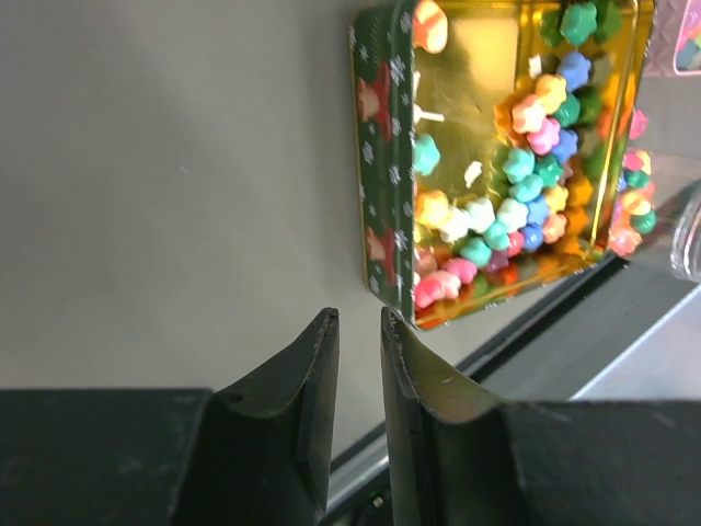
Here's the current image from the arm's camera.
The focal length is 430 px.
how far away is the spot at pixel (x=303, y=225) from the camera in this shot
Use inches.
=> 9.6 inches
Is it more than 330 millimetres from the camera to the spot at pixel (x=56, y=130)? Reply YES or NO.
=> NO
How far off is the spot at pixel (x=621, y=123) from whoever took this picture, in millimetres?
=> 277 millimetres
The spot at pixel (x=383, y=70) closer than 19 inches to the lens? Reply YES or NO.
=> YES
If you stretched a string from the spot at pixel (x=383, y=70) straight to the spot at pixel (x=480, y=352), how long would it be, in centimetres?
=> 25.7 centimetres
